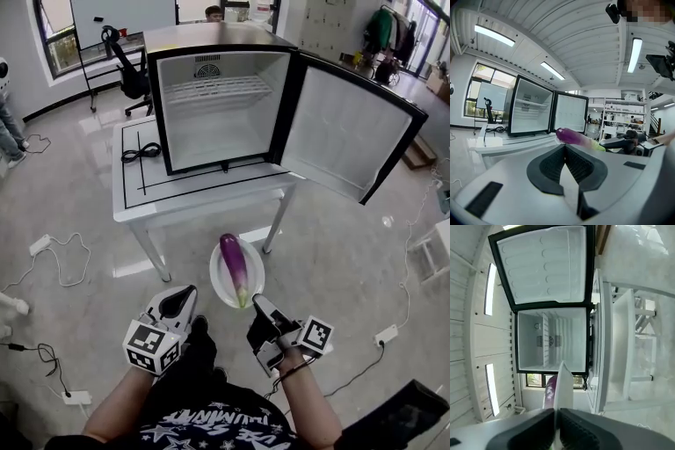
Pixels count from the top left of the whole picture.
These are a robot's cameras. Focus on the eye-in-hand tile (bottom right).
1. depth from camera for the surface at x=518, y=288
53.3 centimetres
2. Identify whichever of the surface at x=535, y=262 and the surface at x=519, y=296 lies farther from the camera.
the surface at x=519, y=296
3. Say which is more distant from the camera: the surface at x=497, y=330 or the surface at x=598, y=308.
the surface at x=497, y=330
4. Relative to the camera, is the surface at x=521, y=376 farther off than the surface at x=499, y=371?
yes
